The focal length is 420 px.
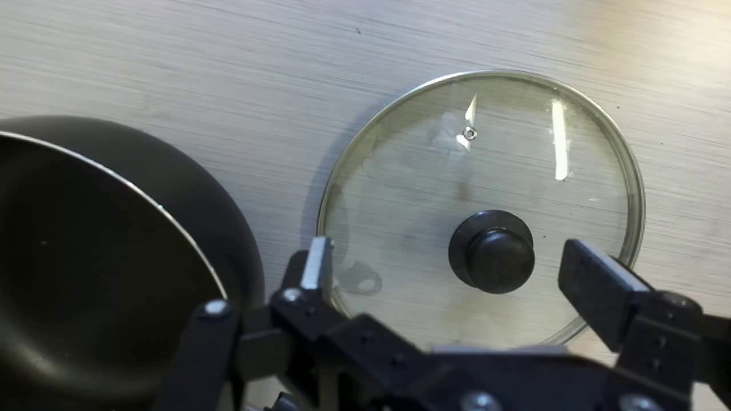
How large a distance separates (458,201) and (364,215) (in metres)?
0.076

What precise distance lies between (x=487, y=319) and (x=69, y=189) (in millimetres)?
347

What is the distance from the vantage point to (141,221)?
0.320 meters

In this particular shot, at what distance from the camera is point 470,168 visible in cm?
32.3

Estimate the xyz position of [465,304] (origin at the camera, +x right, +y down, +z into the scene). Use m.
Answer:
(0.084, 0.083, 0.358)

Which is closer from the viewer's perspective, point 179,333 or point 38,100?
point 38,100

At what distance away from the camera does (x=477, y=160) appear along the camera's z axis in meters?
0.321

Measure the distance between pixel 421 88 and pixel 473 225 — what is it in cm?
11.1

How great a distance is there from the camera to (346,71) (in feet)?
0.988

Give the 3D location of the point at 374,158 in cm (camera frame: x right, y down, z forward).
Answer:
(0.5, -3.7, 31.9)

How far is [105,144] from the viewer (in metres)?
0.233

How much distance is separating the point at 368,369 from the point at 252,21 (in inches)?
10.77

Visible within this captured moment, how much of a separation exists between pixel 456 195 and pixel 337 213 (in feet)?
0.310

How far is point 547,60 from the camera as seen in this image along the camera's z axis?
30.2cm

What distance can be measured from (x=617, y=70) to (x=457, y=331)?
0.240 metres

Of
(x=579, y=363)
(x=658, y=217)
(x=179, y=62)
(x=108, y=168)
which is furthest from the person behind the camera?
(x=658, y=217)

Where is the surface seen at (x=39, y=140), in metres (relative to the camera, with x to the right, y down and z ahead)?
(-0.165, -0.034, 0.210)

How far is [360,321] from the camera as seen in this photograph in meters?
0.099

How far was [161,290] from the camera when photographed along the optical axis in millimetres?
340

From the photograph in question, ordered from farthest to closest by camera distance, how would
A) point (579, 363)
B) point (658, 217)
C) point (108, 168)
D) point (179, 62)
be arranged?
1. point (658, 217)
2. point (179, 62)
3. point (108, 168)
4. point (579, 363)

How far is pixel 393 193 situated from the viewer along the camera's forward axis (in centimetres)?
32.7

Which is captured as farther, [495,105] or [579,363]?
[495,105]

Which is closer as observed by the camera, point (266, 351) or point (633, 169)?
point (266, 351)
